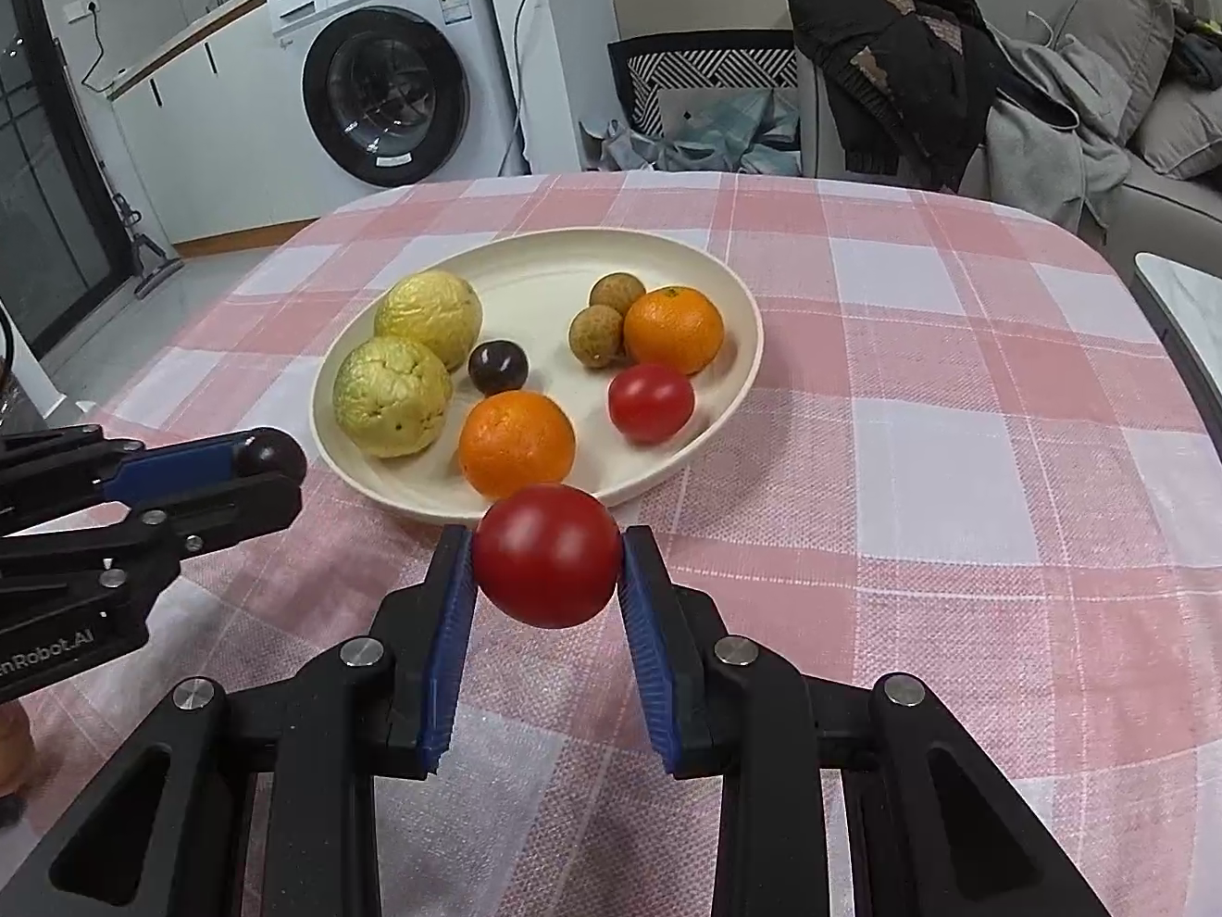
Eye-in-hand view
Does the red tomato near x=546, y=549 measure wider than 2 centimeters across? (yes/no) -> yes
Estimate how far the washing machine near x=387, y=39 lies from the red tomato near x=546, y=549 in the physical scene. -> 137.3 centimeters
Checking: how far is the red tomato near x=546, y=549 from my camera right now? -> 10.6 centimeters
